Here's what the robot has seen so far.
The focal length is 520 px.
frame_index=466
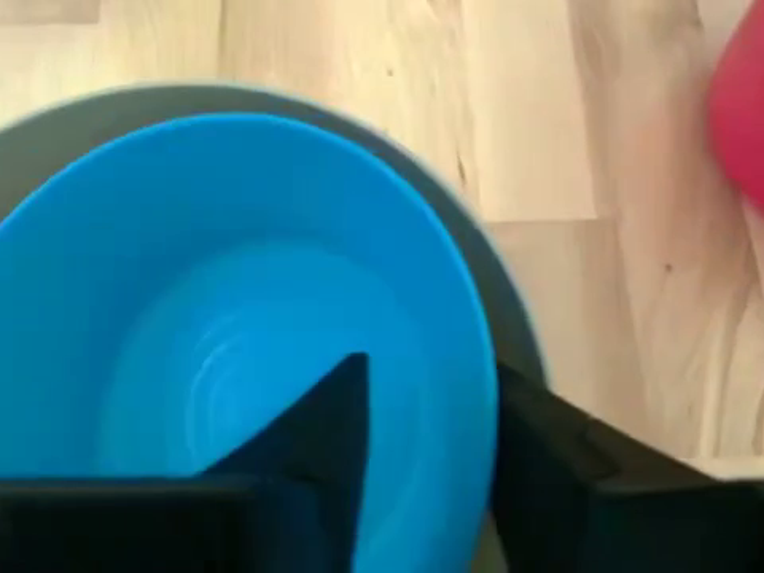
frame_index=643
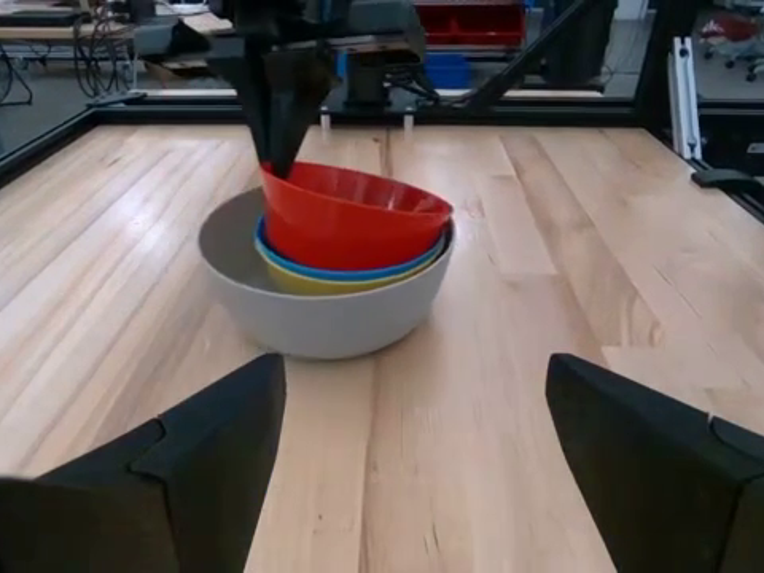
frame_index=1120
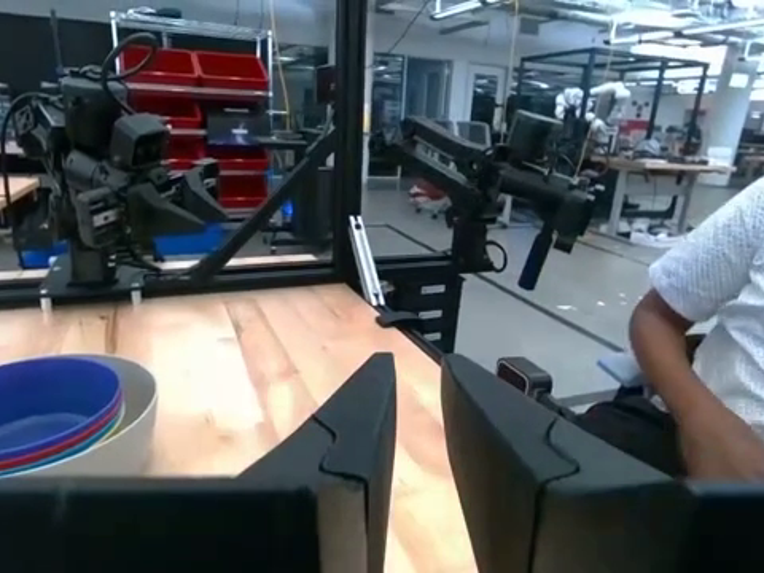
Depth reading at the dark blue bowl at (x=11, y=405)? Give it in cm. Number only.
36.0
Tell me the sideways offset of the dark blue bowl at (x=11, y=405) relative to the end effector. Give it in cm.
left 26.7
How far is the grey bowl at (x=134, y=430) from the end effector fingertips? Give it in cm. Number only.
26.3
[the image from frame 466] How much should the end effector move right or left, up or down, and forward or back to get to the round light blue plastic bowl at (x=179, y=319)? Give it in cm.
left 5.8, up 0.5, forward 2.1
